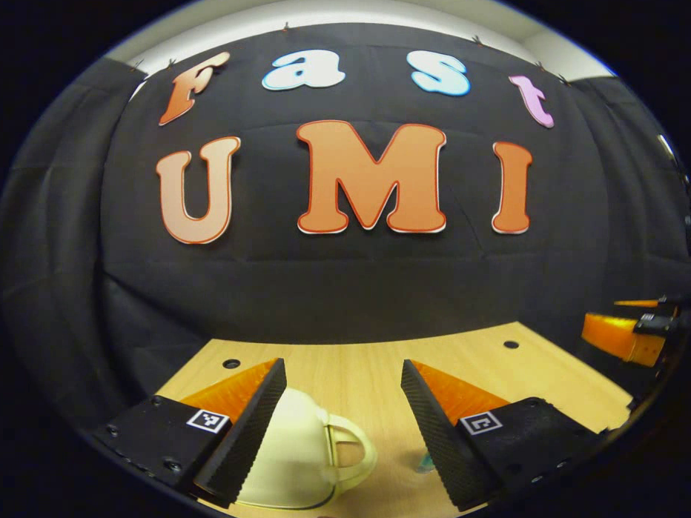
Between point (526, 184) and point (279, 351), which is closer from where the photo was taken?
point (526, 184)

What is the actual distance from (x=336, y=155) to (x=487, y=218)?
414 mm

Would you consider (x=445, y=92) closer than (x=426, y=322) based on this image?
Yes

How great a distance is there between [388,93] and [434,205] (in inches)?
13.32

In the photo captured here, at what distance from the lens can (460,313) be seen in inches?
24.73

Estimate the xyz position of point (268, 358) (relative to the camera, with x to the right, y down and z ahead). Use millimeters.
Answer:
(-222, 326, 606)

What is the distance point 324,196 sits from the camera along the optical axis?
525 mm

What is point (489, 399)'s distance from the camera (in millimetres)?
84

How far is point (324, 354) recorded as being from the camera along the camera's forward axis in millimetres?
647

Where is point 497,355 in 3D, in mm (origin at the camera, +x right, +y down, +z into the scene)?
(401, 289, 486)

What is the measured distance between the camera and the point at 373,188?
0.517m

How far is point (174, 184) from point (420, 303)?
78.5 centimetres

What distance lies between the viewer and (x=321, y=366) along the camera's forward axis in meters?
0.585

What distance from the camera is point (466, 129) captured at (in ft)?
1.495

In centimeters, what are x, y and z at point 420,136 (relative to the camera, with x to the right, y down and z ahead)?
(17.5, -32.4, 46.6)

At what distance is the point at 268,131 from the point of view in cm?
46.2

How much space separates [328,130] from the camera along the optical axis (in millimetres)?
463

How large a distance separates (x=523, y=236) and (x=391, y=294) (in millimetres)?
422

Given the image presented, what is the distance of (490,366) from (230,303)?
73.9 cm

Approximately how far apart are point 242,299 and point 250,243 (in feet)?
0.644

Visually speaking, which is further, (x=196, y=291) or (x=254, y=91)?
(x=196, y=291)
